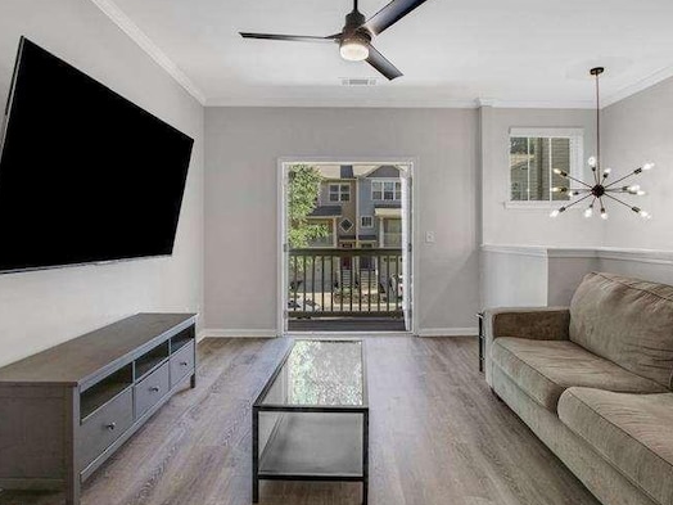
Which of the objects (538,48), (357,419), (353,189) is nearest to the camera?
(357,419)

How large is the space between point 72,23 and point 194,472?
8.67 feet

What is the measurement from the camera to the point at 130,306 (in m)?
3.41

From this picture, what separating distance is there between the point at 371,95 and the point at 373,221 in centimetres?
1152

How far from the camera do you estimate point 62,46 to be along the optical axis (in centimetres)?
266

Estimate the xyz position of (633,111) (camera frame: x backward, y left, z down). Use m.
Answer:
(-4.73, -3.18, -1.51)

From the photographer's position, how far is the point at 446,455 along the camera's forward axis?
2380mm

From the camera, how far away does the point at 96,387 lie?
7.99ft

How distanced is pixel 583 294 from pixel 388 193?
1309 centimetres

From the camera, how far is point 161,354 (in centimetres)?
301

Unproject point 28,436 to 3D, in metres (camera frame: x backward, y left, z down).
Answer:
(-1.91, 1.27, 0.76)

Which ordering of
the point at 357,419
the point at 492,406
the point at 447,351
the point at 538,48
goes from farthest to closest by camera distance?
1. the point at 447,351
2. the point at 538,48
3. the point at 492,406
4. the point at 357,419

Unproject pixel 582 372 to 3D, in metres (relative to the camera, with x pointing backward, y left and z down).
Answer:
(-2.32, -1.30, 0.63)

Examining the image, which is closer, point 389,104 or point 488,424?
point 488,424

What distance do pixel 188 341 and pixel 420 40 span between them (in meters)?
2.95

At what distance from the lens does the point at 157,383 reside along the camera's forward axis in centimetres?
279

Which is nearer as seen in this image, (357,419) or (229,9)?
(357,419)

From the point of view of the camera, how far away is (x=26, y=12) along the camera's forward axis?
236cm

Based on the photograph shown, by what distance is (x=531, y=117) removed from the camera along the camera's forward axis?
17.1ft

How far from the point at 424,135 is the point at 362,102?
80 centimetres

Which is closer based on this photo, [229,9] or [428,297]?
[229,9]

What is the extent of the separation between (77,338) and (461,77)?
3942 mm

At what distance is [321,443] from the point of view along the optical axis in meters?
2.24
